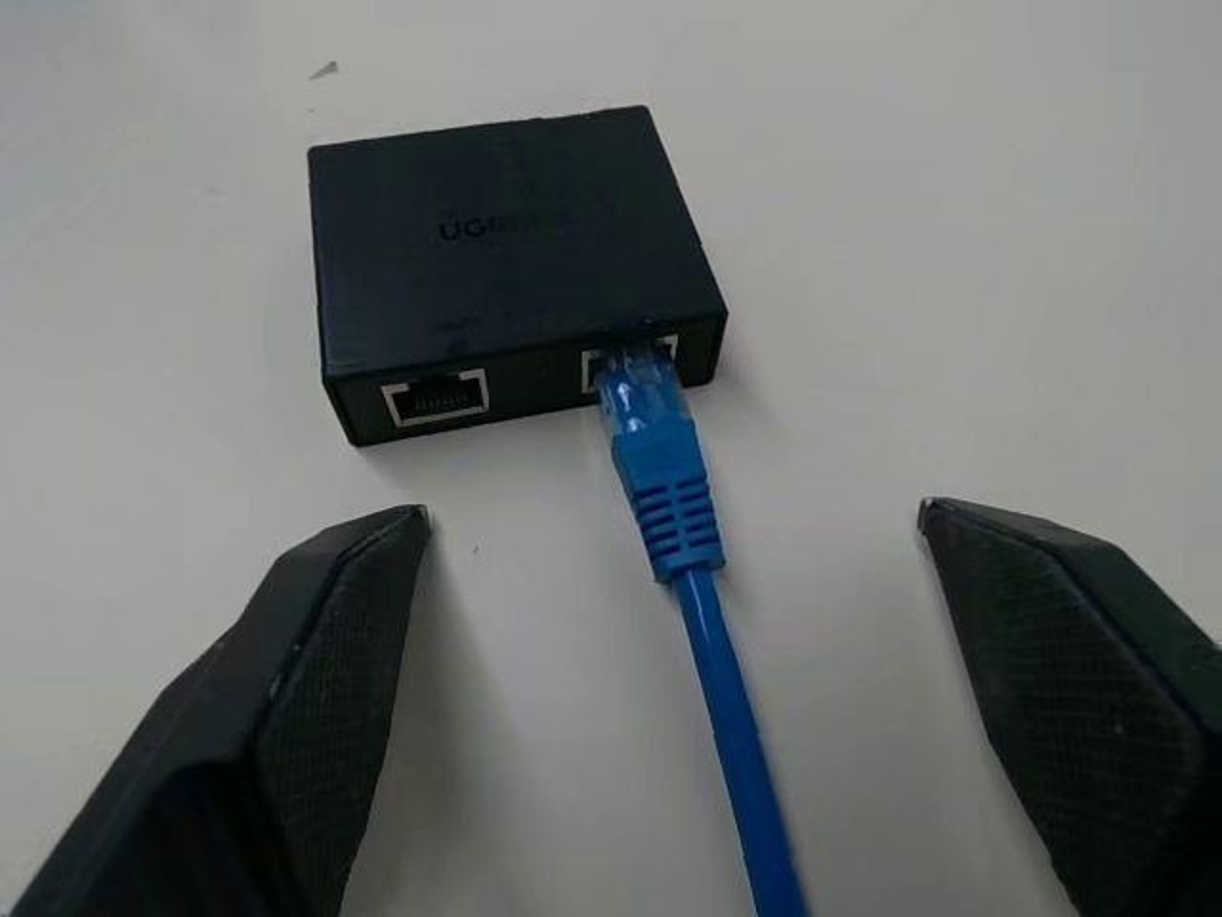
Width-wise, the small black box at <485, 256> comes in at 5.4 cm.
